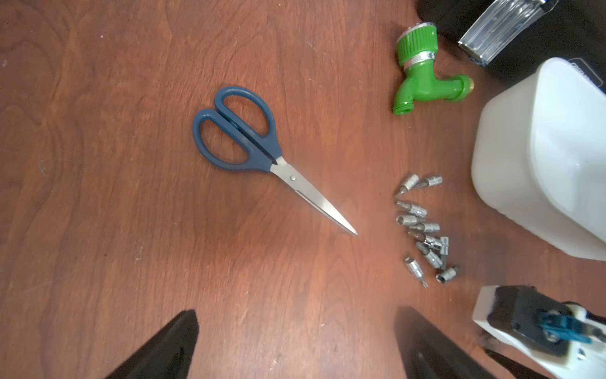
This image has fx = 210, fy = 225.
Measured at the fingertips, my distance to the white storage box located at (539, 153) is 26 centimetres.
Measured at the fingertips, my distance to the green tap fitting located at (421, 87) is 24 centimetres.
